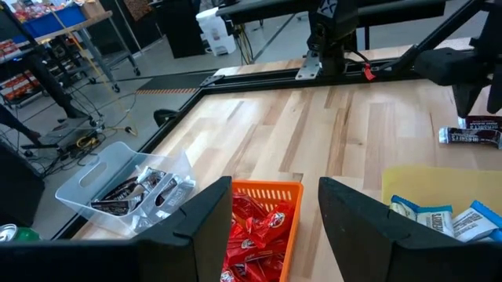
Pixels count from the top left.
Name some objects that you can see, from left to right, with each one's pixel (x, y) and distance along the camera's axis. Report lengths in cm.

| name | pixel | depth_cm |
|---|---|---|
| blue plastic bin | [71, 16] | 332.8 |
| dark brown candy bar | [114, 207] | 43.0 |
| white plastic container | [116, 164] | 48.9 |
| dark brown candy bar | [125, 188] | 46.7 |
| dark brown candy bar | [150, 177] | 46.5 |
| dark brown candy bar | [172, 180] | 43.9 |
| white plastic container | [212, 27] | 385.2 |
| red candy wrapper | [238, 251] | 26.9 |
| red candy wrapper | [244, 206] | 32.1 |
| orange plastic basket | [269, 194] | 33.3 |
| red candy wrapper | [271, 266] | 27.1 |
| red candy wrapper | [278, 222] | 28.6 |
| dark brown candy bar | [447, 135] | 36.2 |

